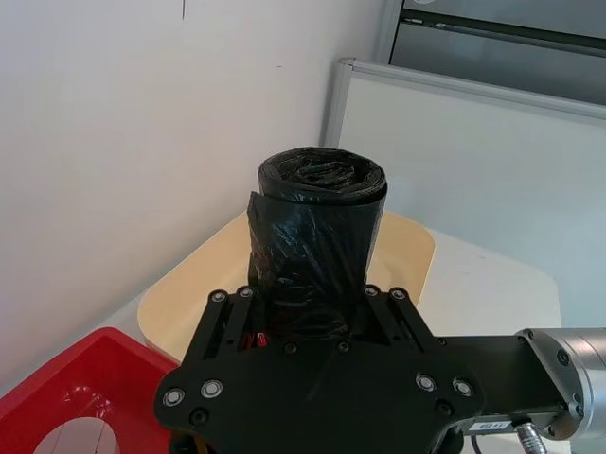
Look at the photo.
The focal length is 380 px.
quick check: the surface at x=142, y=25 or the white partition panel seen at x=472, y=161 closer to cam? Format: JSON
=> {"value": "surface at x=142, y=25"}
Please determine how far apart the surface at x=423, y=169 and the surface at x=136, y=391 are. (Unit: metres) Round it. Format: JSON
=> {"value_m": 0.67}
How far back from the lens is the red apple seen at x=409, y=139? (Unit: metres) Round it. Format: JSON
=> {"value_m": null}
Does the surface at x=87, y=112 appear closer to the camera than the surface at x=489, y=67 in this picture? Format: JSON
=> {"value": true}
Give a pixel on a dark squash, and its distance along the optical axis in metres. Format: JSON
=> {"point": null, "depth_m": null}
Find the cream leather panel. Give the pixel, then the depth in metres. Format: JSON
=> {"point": null, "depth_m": null}
